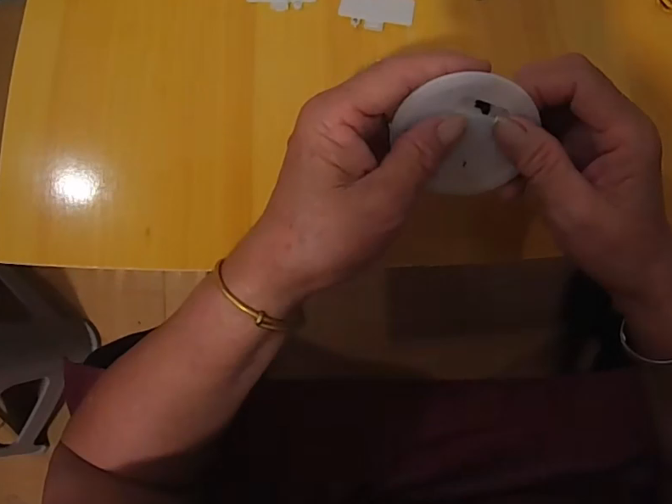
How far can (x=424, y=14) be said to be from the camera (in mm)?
306

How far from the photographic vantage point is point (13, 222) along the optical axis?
0.325 meters

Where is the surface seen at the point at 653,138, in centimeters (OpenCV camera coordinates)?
(13.3, -4.2, 18.6)

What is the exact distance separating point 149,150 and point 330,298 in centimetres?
51.4

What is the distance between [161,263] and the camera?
317 mm

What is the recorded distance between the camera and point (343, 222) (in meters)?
0.201

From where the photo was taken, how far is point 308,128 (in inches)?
8.01

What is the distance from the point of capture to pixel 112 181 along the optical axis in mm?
318

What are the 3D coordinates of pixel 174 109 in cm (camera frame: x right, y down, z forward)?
(-10.5, -8.9, 31.6)

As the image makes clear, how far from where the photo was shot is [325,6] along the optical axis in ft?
1.026

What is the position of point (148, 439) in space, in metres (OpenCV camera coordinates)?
(-0.100, 0.106, 0.261)

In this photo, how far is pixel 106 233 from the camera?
316 millimetres

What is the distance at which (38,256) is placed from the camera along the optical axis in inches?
12.57
